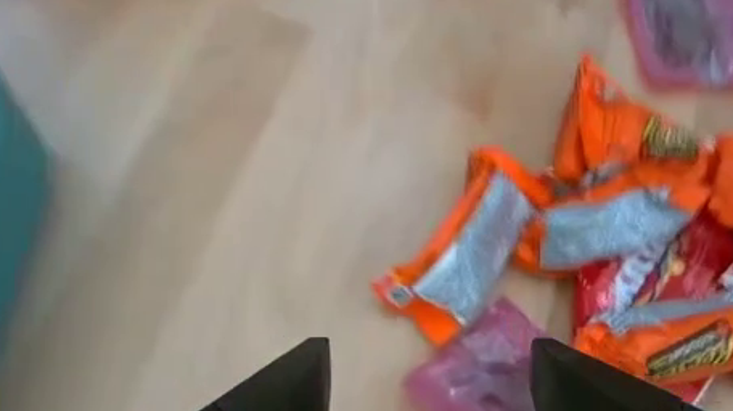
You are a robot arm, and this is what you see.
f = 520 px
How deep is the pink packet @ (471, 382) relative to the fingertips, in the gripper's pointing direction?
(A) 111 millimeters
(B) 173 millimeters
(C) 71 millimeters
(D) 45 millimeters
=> (C) 71 millimeters
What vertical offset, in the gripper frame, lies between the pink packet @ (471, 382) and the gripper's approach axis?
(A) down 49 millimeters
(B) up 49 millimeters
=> (A) down 49 millimeters
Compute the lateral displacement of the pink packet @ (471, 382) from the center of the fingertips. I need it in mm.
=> right 19 millimeters
